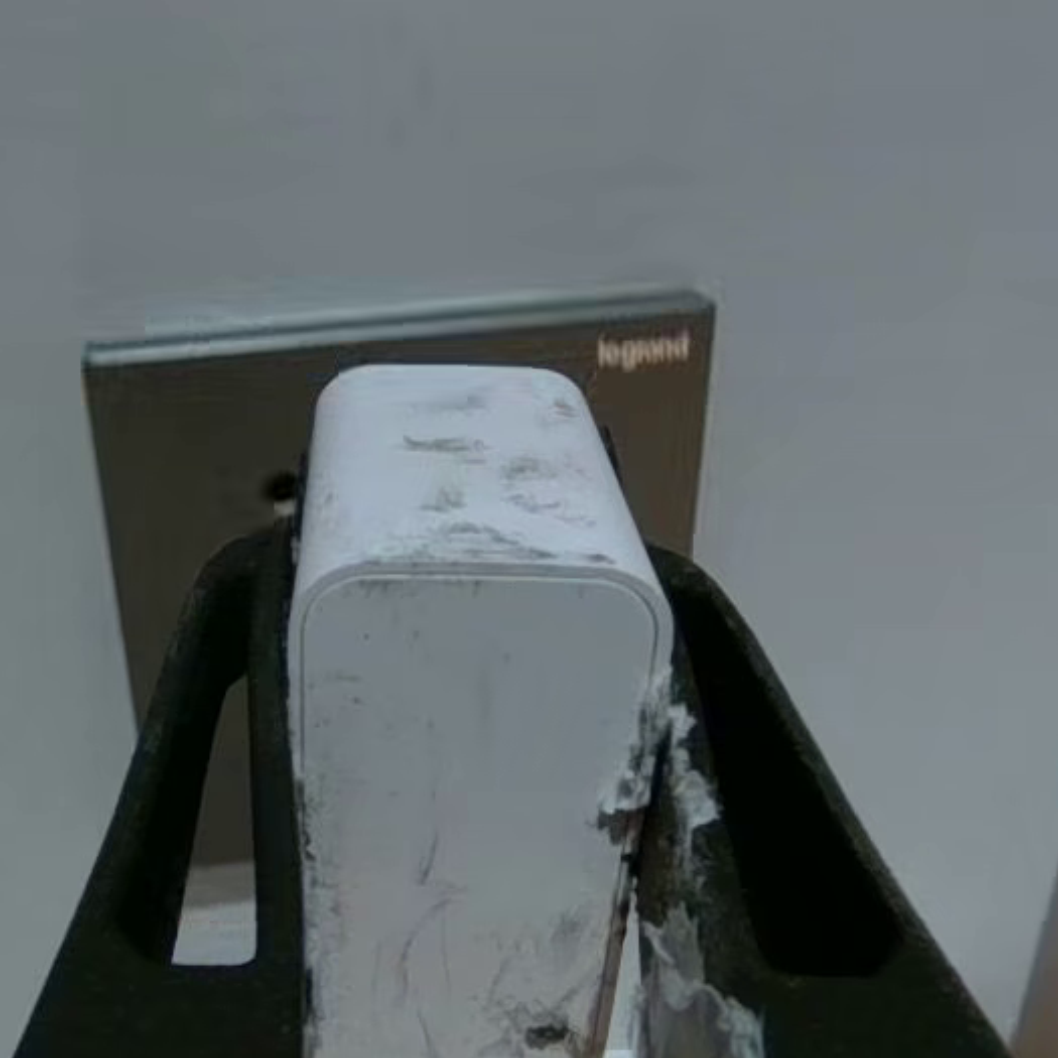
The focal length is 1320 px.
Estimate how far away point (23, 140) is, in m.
0.161
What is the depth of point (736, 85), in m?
0.164
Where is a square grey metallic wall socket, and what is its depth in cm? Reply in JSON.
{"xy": [200, 400], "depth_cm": 16.8}
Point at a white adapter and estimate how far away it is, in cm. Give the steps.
Pixel: (476, 627)
Opposite edges: (293, 729), (652, 736)
Span in the image = √((652 - 293)² + (736 - 729)²) = 359 px
Real span ≈ 2.4 cm
Distance = focal length · real span / span in the image = 1320 · 2.4 / 359 = 8.8 cm
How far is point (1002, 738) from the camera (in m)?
0.225
